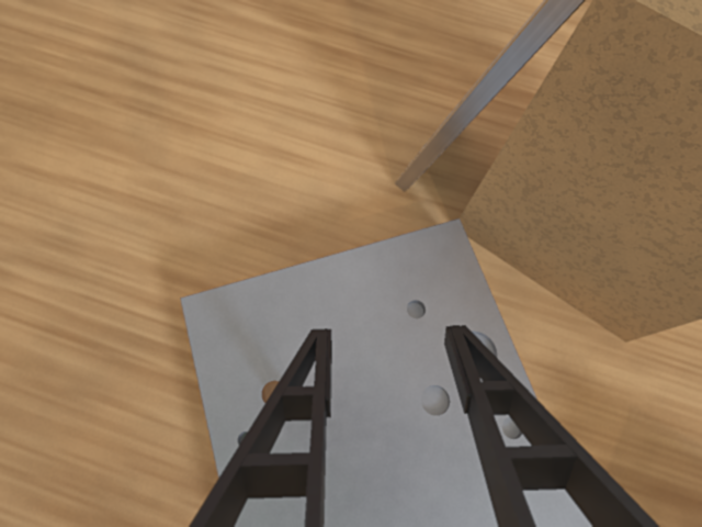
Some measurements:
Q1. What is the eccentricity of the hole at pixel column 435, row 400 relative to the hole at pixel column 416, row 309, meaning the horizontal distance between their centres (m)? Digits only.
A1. 0.036

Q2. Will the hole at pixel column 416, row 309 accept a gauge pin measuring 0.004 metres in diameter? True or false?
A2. true

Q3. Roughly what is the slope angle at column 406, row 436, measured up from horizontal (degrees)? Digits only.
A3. 0

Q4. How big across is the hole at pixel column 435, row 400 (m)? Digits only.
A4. 0.011

